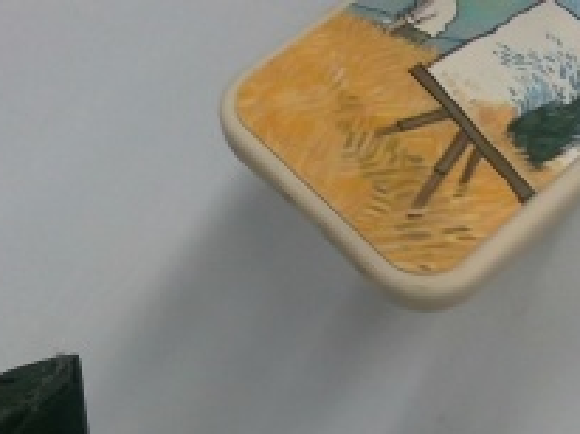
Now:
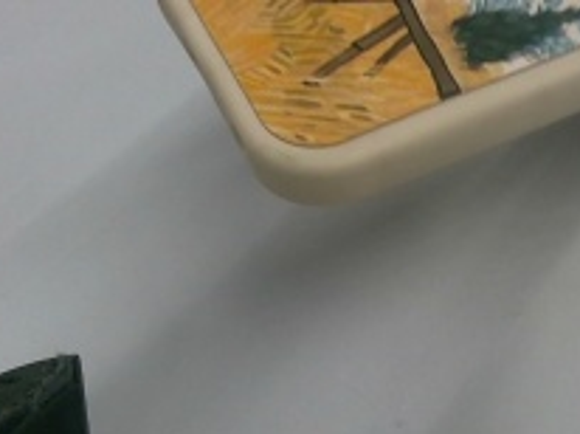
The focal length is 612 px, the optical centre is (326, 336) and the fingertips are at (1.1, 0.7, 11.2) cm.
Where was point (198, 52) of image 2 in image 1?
[301, 202]
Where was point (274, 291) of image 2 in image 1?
[309, 318]
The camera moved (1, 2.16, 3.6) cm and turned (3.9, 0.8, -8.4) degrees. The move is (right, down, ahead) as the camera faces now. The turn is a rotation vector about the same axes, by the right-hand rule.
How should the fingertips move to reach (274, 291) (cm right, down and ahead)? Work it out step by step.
Match in image 1: (309, 318)
Lens distortion: small
Corrected for the turn = (309, 318) rotated by (-3.9, -0.8, 8.4) degrees = (300, 357)
Shift in y = 357 − 291 = 66 px
Pixels from centre = 357 − 336 = 21 px
Depth = (focal length × move down − pixels from centre × move ahead) / shift = (612 × 2.16 − 21 × 3.6) / 66 = (1321.92 − 75.6) / 66 = 1246.32 / 66 = 18.9 cm
Right of the camera = (x − centre x) × depth / focal length = (274 − 326) × 18.9 / 612 = -1.6 cm
Down from the camera = (y − centre y) × depth / focal length = (291 − 336) × 18.9 / 612 = -1.4 cm
From the fingertips = (right, down, depth) − fingertips = (-1.6, -1.4, 18.9) − (1.1, 0.7, 11.2) = (-2.7, -2.1, 7.7) cm
Between the fingers? no
